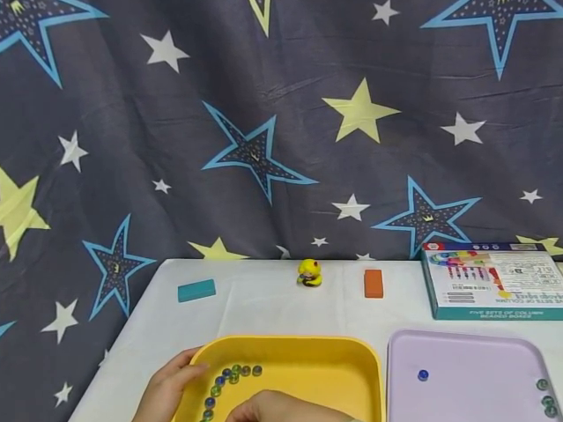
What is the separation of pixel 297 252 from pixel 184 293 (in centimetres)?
21.0

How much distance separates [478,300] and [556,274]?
0.15 meters

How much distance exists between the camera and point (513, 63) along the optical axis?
50.2 centimetres

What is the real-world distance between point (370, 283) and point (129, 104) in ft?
1.60

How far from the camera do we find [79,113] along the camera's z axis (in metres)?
0.61

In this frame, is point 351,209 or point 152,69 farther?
point 351,209

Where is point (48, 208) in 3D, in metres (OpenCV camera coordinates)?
(-0.275, -0.003, 0.536)

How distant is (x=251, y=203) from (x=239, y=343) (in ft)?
0.89

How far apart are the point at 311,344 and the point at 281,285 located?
17.7cm

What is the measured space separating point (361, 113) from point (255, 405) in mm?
442

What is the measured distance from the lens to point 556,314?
581 mm

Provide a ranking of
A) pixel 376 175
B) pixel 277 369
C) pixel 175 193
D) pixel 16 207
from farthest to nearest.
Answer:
pixel 175 193
pixel 376 175
pixel 277 369
pixel 16 207

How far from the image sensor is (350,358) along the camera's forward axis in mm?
547

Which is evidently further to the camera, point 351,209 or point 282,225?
point 282,225

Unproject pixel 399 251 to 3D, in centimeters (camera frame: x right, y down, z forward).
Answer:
(21.8, 8.3, 74.4)

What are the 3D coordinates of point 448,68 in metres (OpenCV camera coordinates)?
(0.210, -0.200, 0.500)

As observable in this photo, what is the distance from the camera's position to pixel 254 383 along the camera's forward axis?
1.903 feet

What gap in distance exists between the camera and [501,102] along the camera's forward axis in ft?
1.70

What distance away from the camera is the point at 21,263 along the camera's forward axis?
485mm

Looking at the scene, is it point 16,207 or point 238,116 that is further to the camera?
point 238,116

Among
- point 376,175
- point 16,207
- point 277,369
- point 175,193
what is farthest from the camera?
point 175,193

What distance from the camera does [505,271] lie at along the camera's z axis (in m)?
0.65

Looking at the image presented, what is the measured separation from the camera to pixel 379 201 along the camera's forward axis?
674 millimetres
